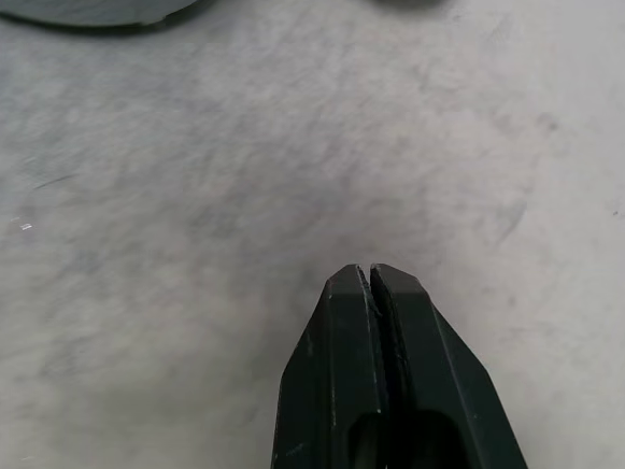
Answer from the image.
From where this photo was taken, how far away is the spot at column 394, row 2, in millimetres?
The depth is 149 mm.
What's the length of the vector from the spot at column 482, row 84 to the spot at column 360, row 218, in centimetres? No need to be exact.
Close to 8 cm.
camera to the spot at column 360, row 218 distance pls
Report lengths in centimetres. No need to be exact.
Around 12 cm.
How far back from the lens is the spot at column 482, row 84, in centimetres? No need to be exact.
Looks like 16 cm.
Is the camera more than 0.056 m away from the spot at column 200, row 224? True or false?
True.
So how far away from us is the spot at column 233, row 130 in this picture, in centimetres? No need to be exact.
11 cm or so.
